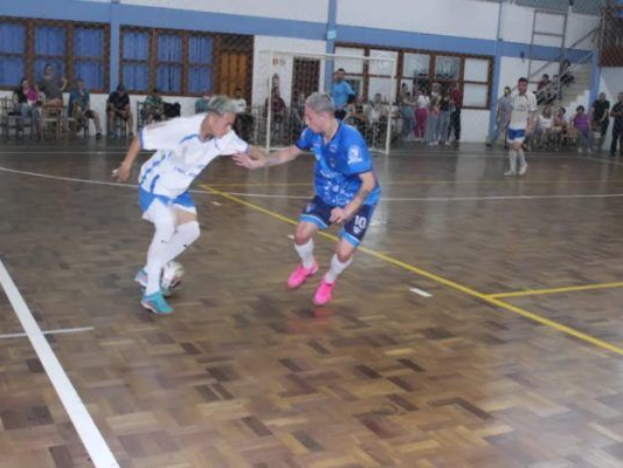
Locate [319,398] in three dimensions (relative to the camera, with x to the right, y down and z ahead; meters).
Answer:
(0.04, 0.85, 3.97)

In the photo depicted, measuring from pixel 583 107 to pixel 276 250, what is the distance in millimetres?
20823

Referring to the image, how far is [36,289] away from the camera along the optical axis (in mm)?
5572

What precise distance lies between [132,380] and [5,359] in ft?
2.50

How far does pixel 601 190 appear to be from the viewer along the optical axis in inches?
538

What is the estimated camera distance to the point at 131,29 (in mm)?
19941

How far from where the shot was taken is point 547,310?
228 inches

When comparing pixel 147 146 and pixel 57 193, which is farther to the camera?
pixel 57 193

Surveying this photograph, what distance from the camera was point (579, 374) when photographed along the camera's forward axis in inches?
177

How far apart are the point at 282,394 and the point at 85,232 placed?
171 inches

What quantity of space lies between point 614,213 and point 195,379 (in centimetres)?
848

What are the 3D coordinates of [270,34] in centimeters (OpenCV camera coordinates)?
(-114, -557, 2146)

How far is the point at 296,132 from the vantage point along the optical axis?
2034 cm

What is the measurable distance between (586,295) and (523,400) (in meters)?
2.51

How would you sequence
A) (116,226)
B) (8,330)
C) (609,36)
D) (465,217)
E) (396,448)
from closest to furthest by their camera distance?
(396,448) < (8,330) < (116,226) < (465,217) < (609,36)

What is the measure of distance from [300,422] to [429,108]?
20238 mm

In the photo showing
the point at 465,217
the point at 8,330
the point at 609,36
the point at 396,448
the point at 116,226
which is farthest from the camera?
the point at 609,36

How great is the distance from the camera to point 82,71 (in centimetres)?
1966

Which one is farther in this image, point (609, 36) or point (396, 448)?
point (609, 36)

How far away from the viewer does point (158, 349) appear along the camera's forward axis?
14.9 ft

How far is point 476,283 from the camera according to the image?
21.3 ft

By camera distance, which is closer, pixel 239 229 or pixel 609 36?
pixel 239 229

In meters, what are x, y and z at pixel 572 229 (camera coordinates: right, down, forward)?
(3.17, -0.05, 9.39)
